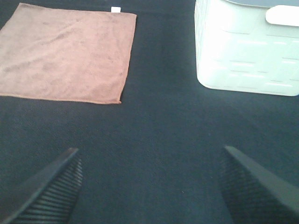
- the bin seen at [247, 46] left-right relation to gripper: right
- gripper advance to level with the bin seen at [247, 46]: 10.6 inches
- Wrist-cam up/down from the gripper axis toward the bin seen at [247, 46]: up
